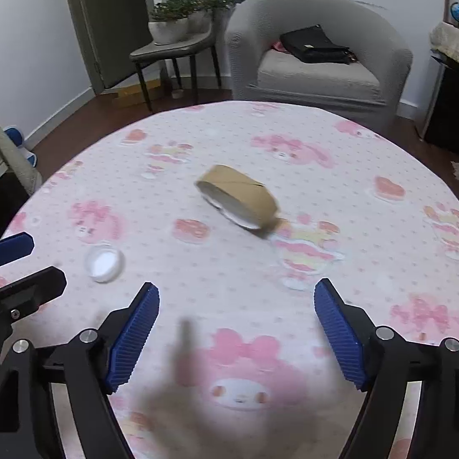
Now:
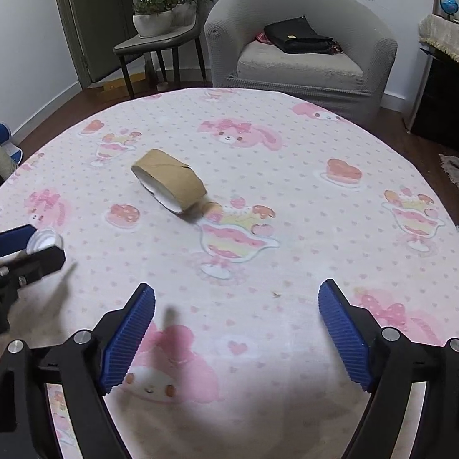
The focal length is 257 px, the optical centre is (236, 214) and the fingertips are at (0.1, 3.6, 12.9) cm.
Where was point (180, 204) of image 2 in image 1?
[258, 221]
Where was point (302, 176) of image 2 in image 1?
[355, 193]
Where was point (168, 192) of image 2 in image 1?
[245, 209]
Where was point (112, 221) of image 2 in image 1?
[178, 236]
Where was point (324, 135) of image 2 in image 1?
[368, 153]
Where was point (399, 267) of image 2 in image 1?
[440, 274]
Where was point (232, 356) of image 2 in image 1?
[316, 360]
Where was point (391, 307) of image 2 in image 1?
[437, 308]
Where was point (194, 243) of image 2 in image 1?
[269, 258]
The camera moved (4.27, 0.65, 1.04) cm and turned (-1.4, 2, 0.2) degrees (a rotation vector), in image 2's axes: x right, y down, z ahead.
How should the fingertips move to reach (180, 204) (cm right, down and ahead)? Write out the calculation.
In image 1: (258, 221)
Lens distortion: small
With the camera's turn undone = (258, 221) rotated by (1.4, -2, -0.2) degrees = (249, 215)
Shift in x = 249 - 180 = 69 px
Pixels from centre = 249 - 236 = 13 px
Depth = (focal length · move right - pixels from centre · move ahead) / shift = (257 · 4.27 - 13 · 1.04) / 69 = (1097.39 - 13.52) / 69 = 1083.87 / 69 = 15.7 cm
Right of the camera = (x - centre x) · depth / focal length = (180 - 236) · 15.7 / 257 = -3.4 cm
Down from the camera = (y - centre y) · depth / focal length = (204 - 214) · 15.7 / 257 = -0.6 cm
From the fingertips = (right, down, depth) - fingertips = (-3.4, -0.6, 15.7) - (0.1, 3.6, 12.9) = (-3.5, -4.2, 2.8) cm
Would closing now pinch that exact spot? no
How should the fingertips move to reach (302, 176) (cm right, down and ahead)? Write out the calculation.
In image 1: (355, 193)
Lens distortion: too large to triangulate
Depth ≈ 19.2 cm
Right of the camera ≈ 5.1 cm
Down from the camera ≈ -3.0 cm
From the fingertips = (right, down, depth) - fingertips = (5.1, -3.0, 19.2) - (0.1, 3.6, 12.9) = (5.0, -6.6, 6.3) cm
Would closing now pinch that exact spot? no
